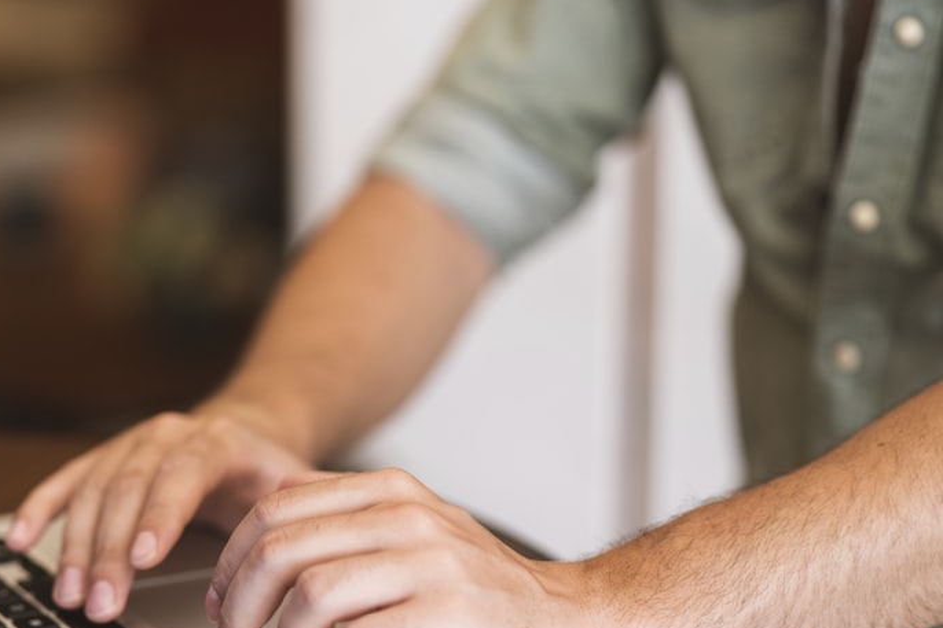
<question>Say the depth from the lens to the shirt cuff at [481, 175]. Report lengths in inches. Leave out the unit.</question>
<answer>63.2</answer>
